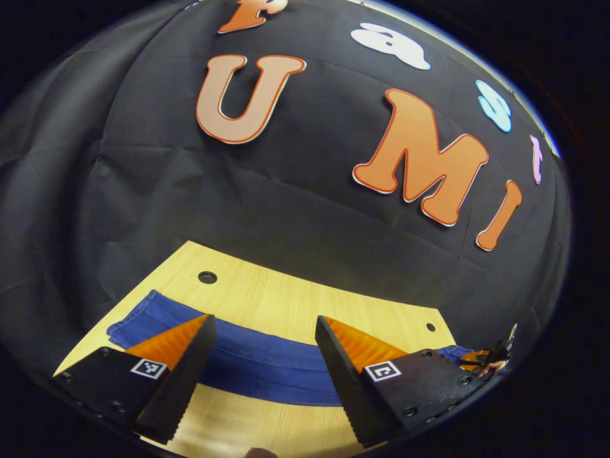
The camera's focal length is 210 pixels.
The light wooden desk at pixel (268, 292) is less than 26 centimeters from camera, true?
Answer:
no
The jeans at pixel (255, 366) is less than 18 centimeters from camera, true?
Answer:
no
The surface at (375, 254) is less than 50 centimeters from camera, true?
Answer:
no
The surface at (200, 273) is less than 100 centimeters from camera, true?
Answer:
yes
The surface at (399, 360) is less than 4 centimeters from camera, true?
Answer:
no
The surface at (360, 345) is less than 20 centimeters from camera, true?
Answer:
yes
